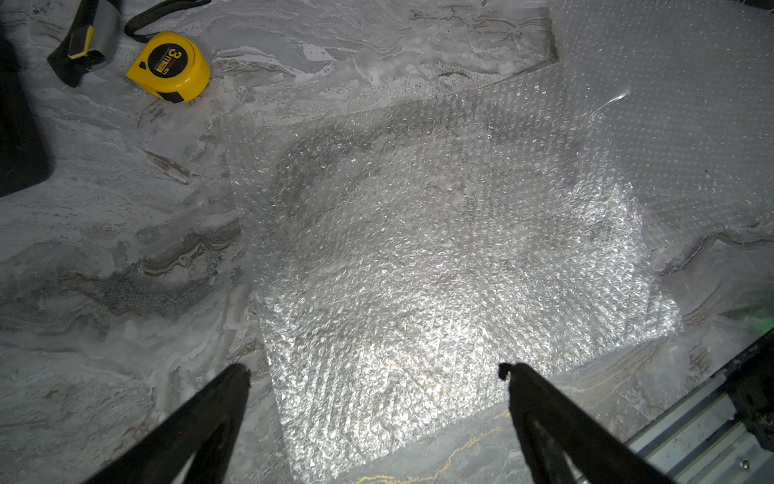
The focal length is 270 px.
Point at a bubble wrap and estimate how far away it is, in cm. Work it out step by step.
Pixel: (447, 249)
Endpoints: (258, 305), (641, 225)
Apparent size = √((641 − 258)² + (305 − 225)²) = 391 px
Actual size ≈ 43.5 cm
Depth = focal length × actual size ÷ apparent size = 270 × 43.5 ÷ 391 = 30.0 cm
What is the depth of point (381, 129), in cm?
29.7
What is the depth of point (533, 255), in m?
0.296
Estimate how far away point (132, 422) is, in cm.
22.3
